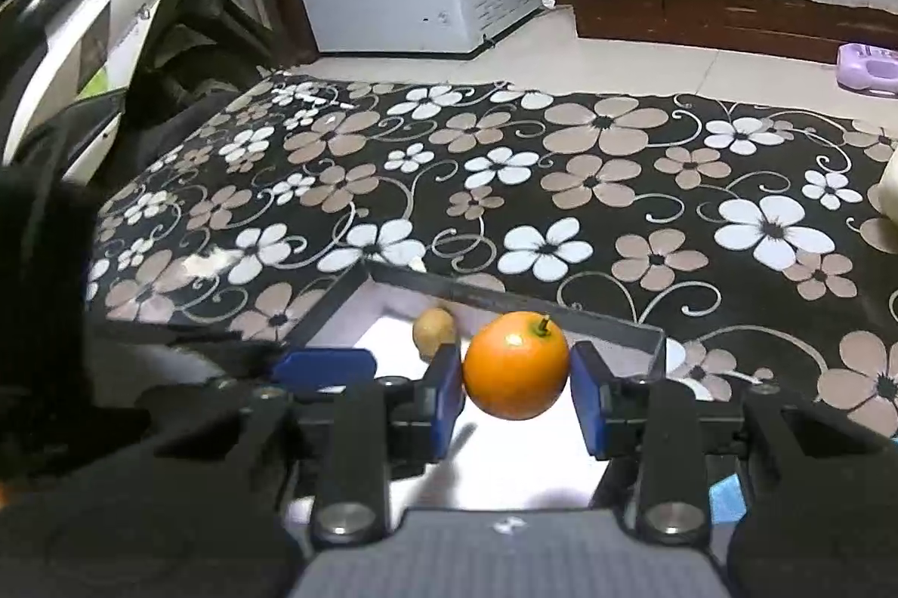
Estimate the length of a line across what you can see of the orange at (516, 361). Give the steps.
Physical size ≈ 2.7 cm
Edges: (516, 312), (516, 420)
Apparent size = 420 − 312 = 108 px
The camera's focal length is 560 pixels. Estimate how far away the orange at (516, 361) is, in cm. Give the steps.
Distance = focal length × physical size ÷ apparent size = 560 × 2.7 ÷ 108 = 14.0 cm
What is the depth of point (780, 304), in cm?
27.5
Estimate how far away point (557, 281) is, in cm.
32.4
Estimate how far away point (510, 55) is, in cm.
184.7
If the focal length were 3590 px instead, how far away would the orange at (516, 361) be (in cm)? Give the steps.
Distance = focal length × physical size ÷ apparent size = 3590 × 2.7 ÷ 108 = 89.8 cm
